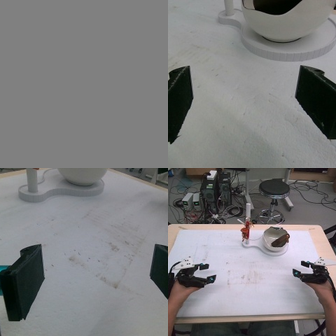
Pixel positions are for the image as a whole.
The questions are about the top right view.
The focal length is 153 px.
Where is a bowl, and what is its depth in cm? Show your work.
Pixel: (288, 21)
Edges: (246, 20), (325, 20)
Size in pixels = 325 - 246 = 79 px
Actual size ~ 10.9 cm
Depth = focal length * actual size / size in pixels = 153 * 10.9 / 79 = 21.1 cm
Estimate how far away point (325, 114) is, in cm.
8.3
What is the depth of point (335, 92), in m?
0.08
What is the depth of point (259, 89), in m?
0.20
